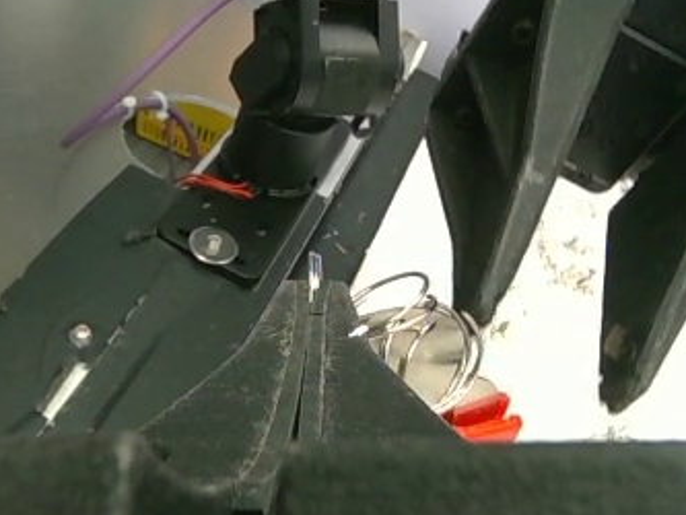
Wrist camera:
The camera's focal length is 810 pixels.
distant one of the point at <73, 73>, the point at <351, 433>:
point at <73, 73>
3D distance between the point at <246, 209> and the point at <351, 433> (centimetres):
44.8
distance from camera to the point at <246, 209> (centimetres):
52.2
viewer distance to the point at <398, 268> (centimetres):
54.3
estimated depth of the point at <130, 192> (centimetres):
50.5
the point at <295, 50> distance to camera (centimetres):
44.2
the point at <295, 50> to the point at <27, 112> straight line (centimetres):
20.2
